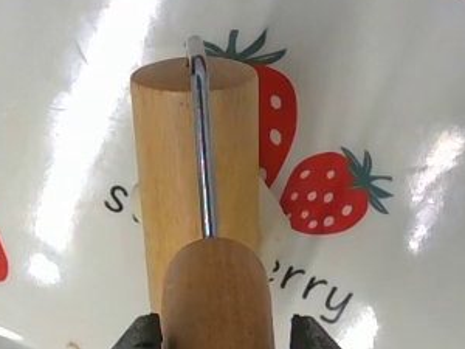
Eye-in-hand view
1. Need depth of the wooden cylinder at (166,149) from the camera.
It's roughly 20.1 cm from the lens.
